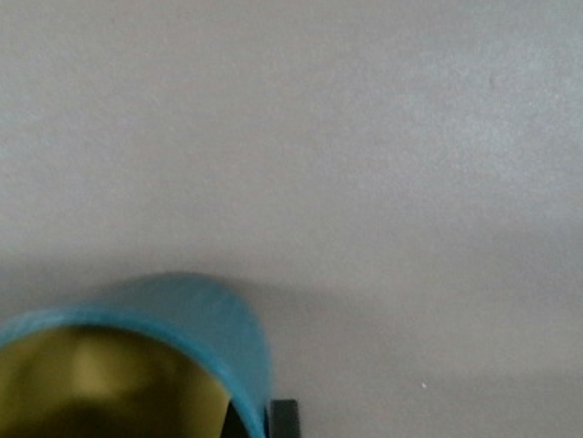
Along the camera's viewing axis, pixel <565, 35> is 21.5 centimetres out.
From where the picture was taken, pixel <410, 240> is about 21.7 centimetres away.
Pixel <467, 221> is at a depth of 21.7 centimetres.
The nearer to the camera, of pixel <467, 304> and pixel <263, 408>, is pixel <263, 408>.
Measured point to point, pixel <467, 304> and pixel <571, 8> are 11.7 centimetres apart.
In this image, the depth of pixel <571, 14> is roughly 21.4 centimetres.
